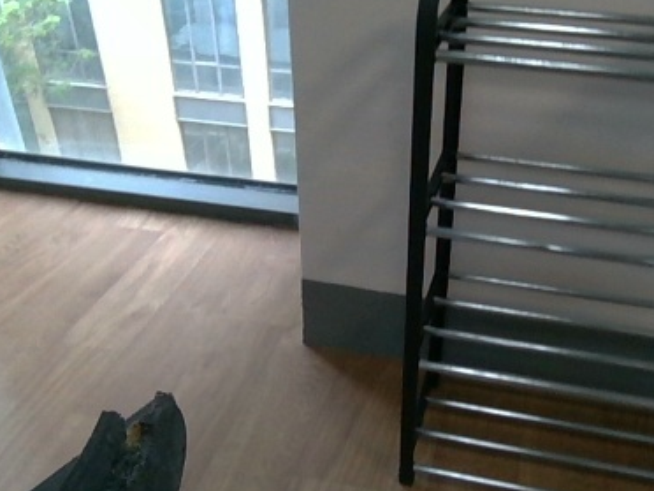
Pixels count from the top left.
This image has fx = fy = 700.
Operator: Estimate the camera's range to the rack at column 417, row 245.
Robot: 62.8 cm.
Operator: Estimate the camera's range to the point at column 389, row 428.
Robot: 82.8 cm.
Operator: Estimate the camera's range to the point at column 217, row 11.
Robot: 134.1 cm.
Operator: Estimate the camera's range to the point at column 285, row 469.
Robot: 78.8 cm.
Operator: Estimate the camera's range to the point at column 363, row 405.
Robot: 86.9 cm.
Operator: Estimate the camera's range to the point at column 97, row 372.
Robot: 97.6 cm.
